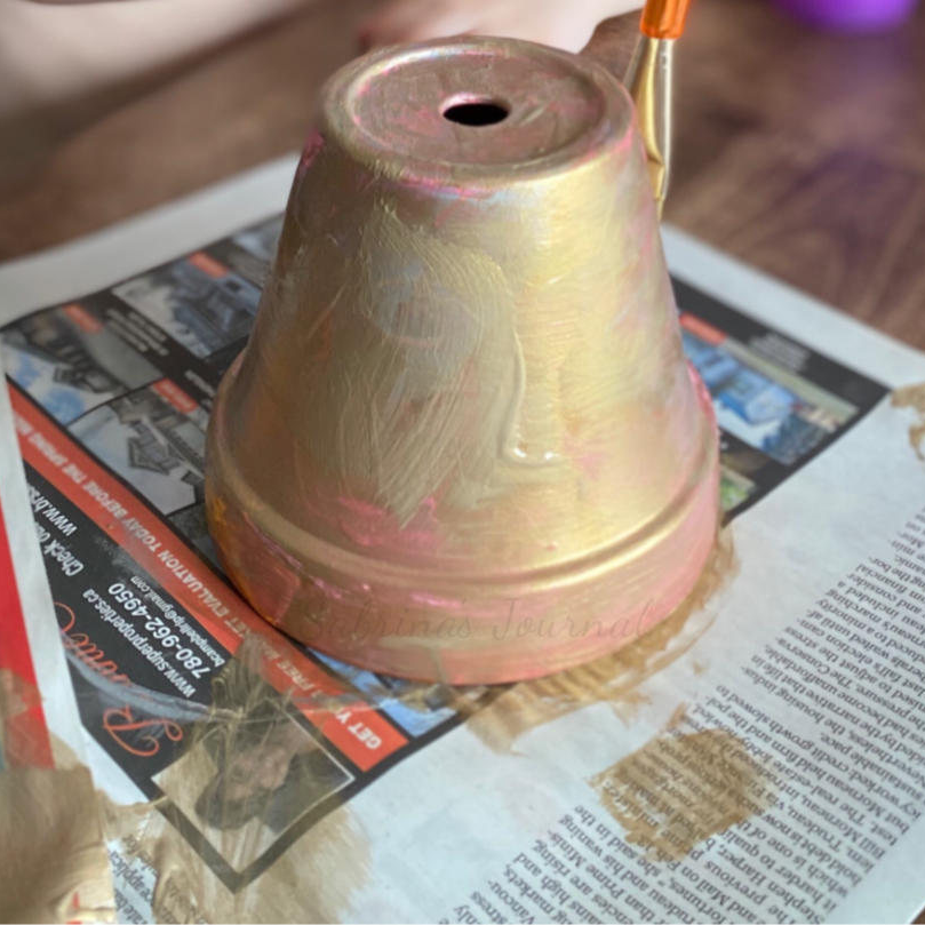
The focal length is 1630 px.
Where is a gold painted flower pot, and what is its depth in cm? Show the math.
Location: (469, 381)
Opposite edges: (454, 680), (483, 39)
Size in pixels = √((483 - 454)² + (680 - 39)²) = 642 px
True size ≈ 13.5 cm
Distance from the camera = focal length × true size / size in pixels = 1630 × 13.5 / 642 = 34.3 cm
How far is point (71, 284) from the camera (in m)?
0.48
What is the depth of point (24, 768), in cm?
35.2
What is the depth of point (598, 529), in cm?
35.5
